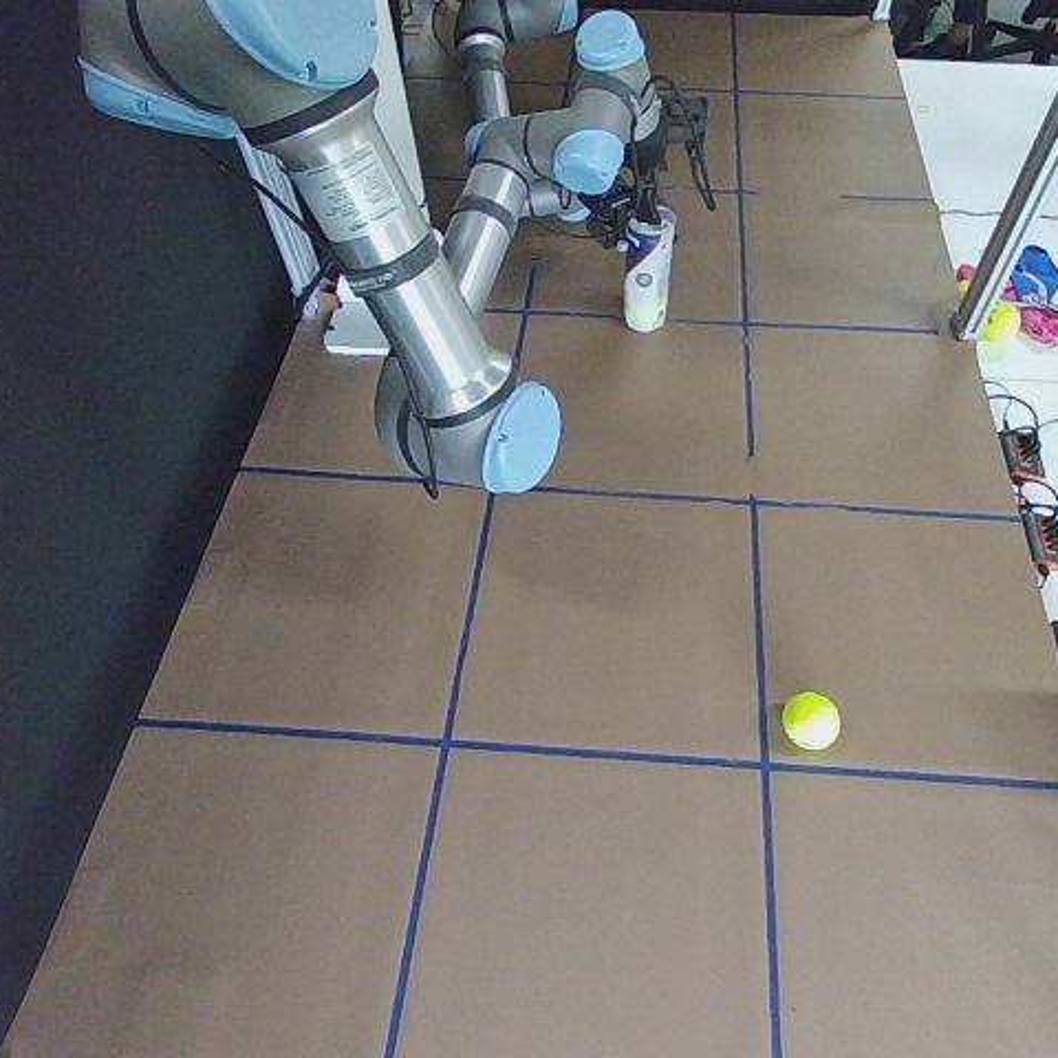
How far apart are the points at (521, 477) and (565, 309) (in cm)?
73.1
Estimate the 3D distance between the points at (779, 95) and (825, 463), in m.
1.11
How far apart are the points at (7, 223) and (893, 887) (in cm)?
119.8
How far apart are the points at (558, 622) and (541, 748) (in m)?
0.18
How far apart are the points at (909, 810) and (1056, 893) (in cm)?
17.4
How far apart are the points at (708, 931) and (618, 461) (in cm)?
67.1
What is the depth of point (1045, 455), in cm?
141.3
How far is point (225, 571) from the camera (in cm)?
116.2
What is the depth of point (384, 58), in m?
1.08
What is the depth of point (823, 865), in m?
0.94
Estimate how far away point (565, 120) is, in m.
0.96
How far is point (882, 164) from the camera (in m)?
1.76
